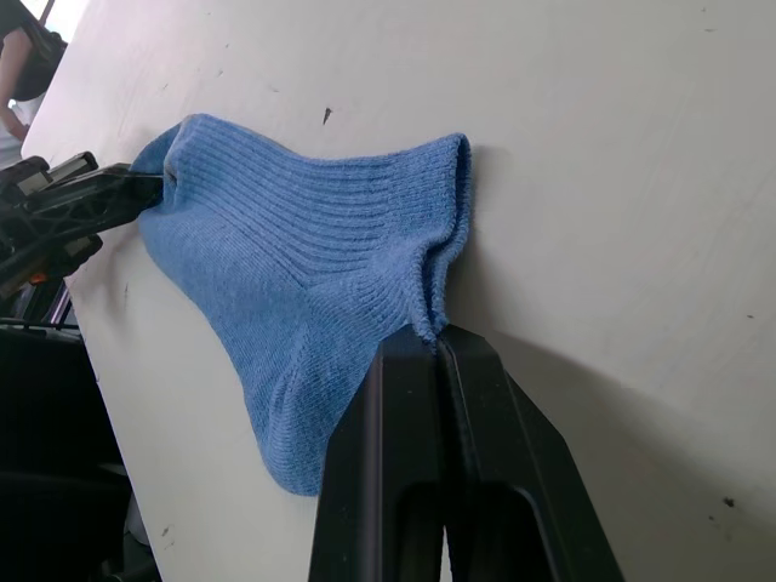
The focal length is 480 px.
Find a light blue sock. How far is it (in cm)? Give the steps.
Position in the image: (306, 257)
Endpoints: (279, 482), (304, 158)
Apparent size = √((304 - 279)² + (482 - 158)²) = 325 px
True size ≈ 10.1 cm
Depth = focal length × true size / apparent size = 480 × 10.1 / 325 = 14.9 cm
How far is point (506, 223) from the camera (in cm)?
10.2
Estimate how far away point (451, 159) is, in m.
0.113
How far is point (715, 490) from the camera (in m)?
0.071
